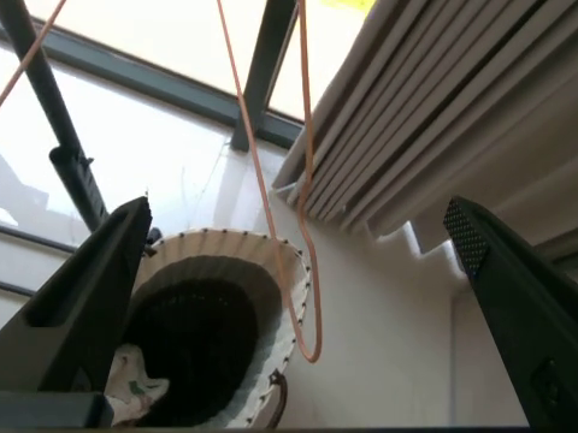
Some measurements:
Compute the depth of the point at 12,226 in camera coordinates.
Answer:
Measured from the camera, the point at 12,226 is 944 mm away.
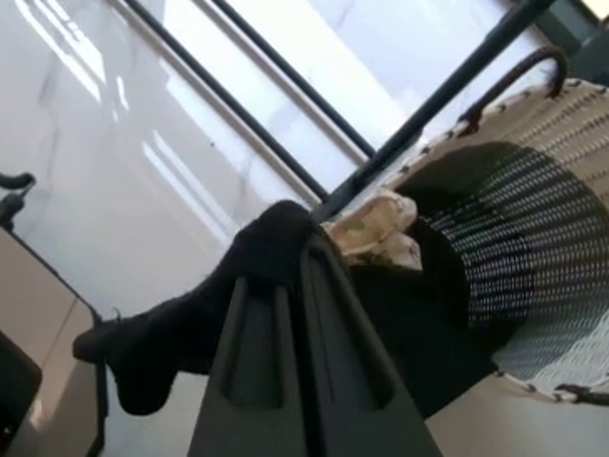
Compute the depth of the point at 569,25 in camera coordinates.
Answer:
Measured from the camera, the point at 569,25 is 1183 mm away.
